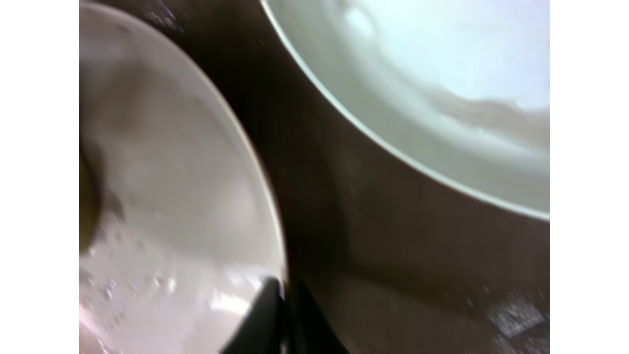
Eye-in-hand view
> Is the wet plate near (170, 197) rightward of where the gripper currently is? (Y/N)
N.
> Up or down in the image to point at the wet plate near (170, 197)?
Up.
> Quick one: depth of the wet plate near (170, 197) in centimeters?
12.0cm.
